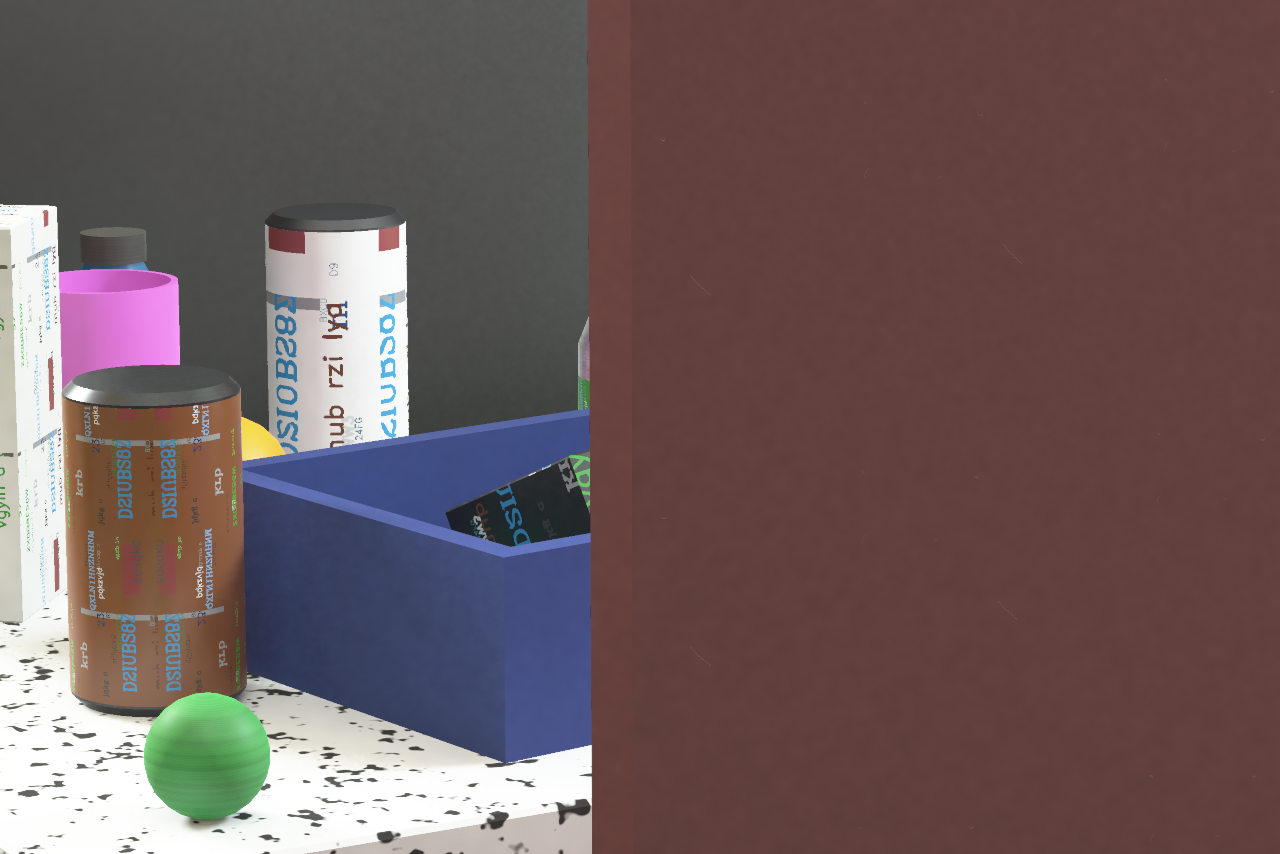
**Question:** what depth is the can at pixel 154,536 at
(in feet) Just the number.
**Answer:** 5.1

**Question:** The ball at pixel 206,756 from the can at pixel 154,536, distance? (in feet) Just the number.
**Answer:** 0.5

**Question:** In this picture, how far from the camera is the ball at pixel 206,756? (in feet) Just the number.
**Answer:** 4.7

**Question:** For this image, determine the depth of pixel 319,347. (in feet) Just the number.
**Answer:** 6.5

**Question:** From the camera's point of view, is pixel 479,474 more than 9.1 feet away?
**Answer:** No

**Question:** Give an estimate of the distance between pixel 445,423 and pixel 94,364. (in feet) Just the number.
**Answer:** 1.2

